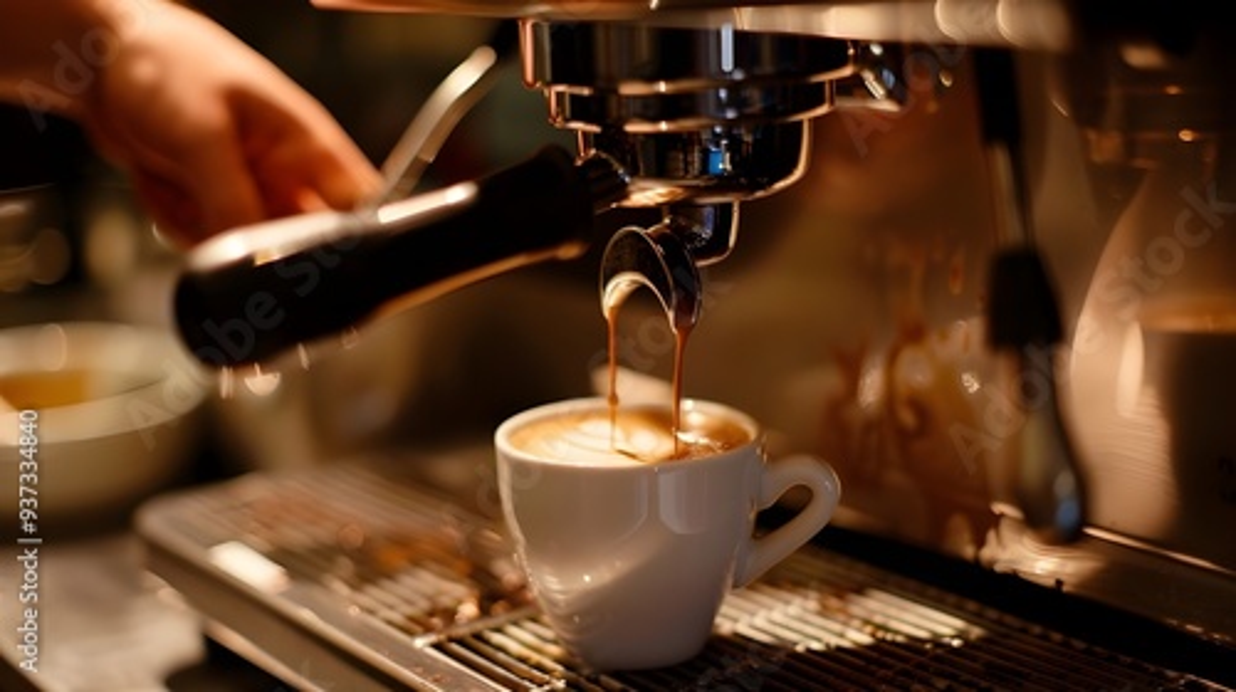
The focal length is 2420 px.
A grasp on the cup handle at (799, 522) requires a jaw opening of about 1.9 cm.
Along the camera's viewing axis, the cup handle at (799, 522) is 65.1 cm out.
Seen from the camera, the black portafilter handle at (384, 255) lies at a depth of 53.3 cm.
To grasp the white ceramic cup at (648, 535), the gripper must open about 6.8 cm.
The steam wand at (1024, 322) has a depth from the camera of 66.3 cm.
At its longest, the black portafilter handle at (384, 255) measures roughly 10.3 cm.
